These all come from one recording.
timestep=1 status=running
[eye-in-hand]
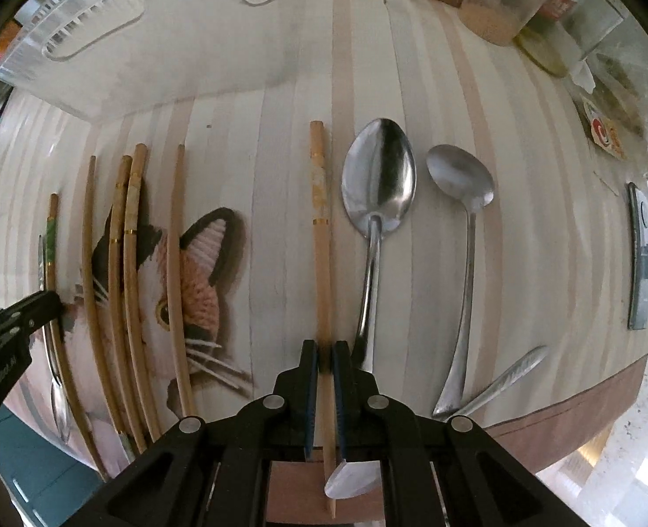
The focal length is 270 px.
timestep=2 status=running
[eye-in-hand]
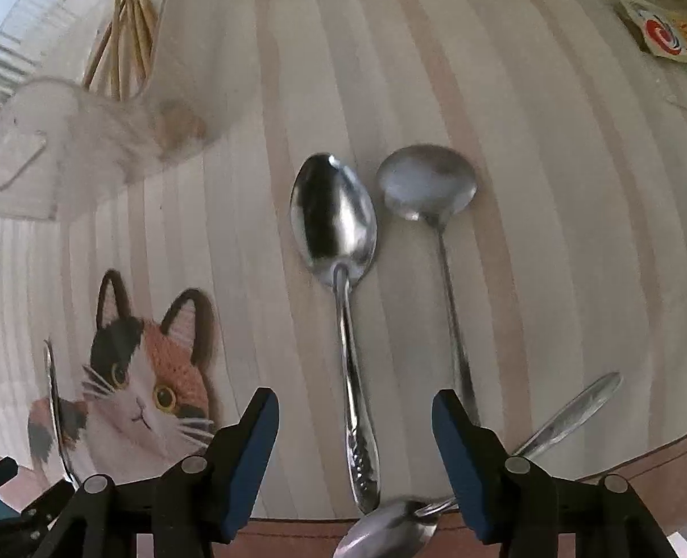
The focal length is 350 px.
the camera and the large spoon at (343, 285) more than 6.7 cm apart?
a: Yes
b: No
a: Yes
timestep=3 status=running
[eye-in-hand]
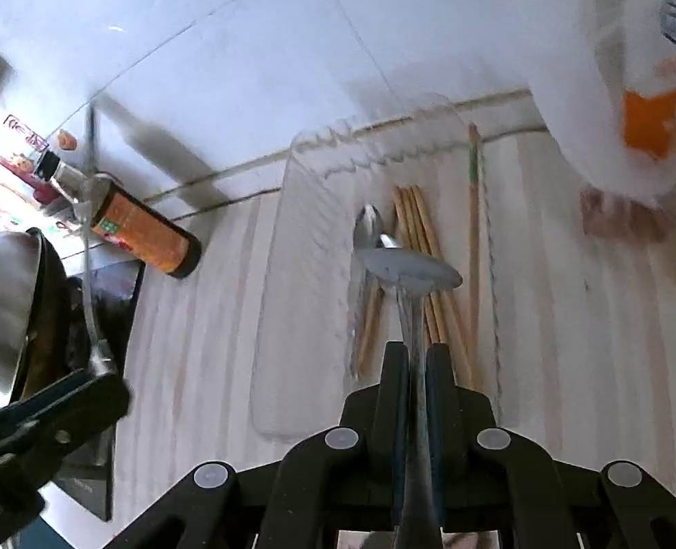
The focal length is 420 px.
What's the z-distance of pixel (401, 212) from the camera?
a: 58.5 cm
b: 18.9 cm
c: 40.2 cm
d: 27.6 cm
c: 40.2 cm
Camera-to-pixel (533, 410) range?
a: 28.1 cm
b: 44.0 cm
a: 28.1 cm
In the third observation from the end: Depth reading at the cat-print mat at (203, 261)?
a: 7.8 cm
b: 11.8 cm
b: 11.8 cm
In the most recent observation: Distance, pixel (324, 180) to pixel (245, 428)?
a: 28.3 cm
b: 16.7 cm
a: 28.3 cm
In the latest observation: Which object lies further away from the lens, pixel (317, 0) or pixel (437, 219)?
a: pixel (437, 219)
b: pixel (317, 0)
a: pixel (437, 219)
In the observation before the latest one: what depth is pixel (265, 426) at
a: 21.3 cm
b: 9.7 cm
b: 9.7 cm
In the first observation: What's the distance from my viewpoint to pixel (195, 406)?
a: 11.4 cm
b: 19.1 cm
a: 11.4 cm
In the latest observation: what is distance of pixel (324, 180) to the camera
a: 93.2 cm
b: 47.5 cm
b: 47.5 cm
